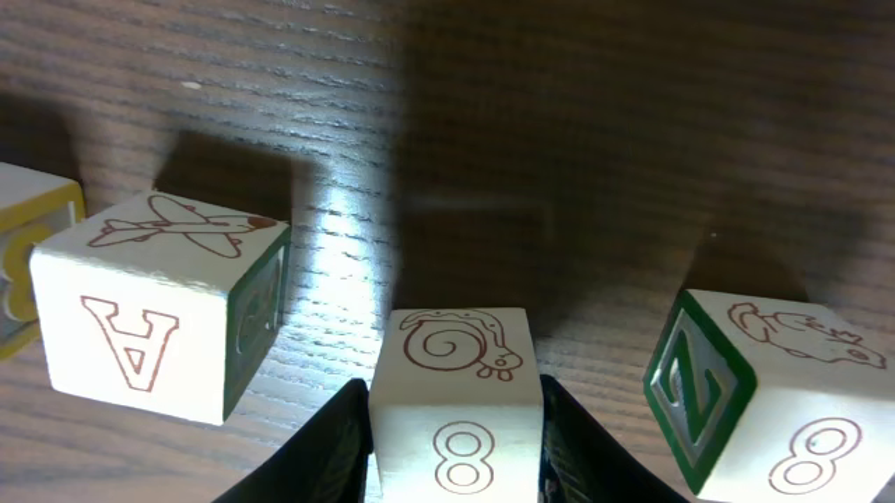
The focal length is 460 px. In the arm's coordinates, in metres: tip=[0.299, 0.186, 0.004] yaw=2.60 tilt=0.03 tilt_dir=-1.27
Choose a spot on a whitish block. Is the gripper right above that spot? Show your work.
Whitish block: at (455, 393)
Where the gripper would land: (442, 416)
Error right in the image ≈ 0.003 m
Error up in the image ≈ 0.017 m
Image right, in the arm's axes = (cos(yaw), sin(yaw)) = (cos(2.60), sin(2.60)) = (-0.857, 0.516)
Image up, in the arm's axes = (-sin(yaw), cos(yaw)) = (-0.516, -0.857)
Move = error right × image right + error up × image up = 0.003 × (-0.857, 0.516) + 0.017 × (-0.516, -0.857) = (-0.011, -0.013) m
Target = tip + move = (0.299, 0.186) + (-0.011, -0.013) = (0.288, 0.173) m
Distance to move = √((-0.011)² + (-0.013)²) = 0.017 m
Lined up (within 0.02 m)? 0.017 < 0.02, so yes
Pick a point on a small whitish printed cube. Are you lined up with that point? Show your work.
Small whitish printed cube: at (160, 278)
Where the gripper would land: (442, 416)
Error right in the image ≈ -0.044 m
Error up in the image ≈ 0.038 m
Image right, in the arm's axes = (cos(yaw), sin(yaw)) = (cos(2.60), sin(2.60)) = (-0.857, 0.516)
Image up, in the arm's axes = (-sin(yaw), cos(yaw)) = (-0.516, -0.857)
Move = error right × image right + error up × image up = -0.044 × (-0.857, 0.516) + 0.038 × (-0.516, -0.857) = (0.018, -0.055) m
Target = tip + move = (0.299, 0.186) + (0.018, -0.055) = (0.317, 0.131) m
Distance to move = √(0.018² + (-0.055)²) = 0.058 m
Lined up (within 0.02 m)? 0.058 ≥ 0.02, so no
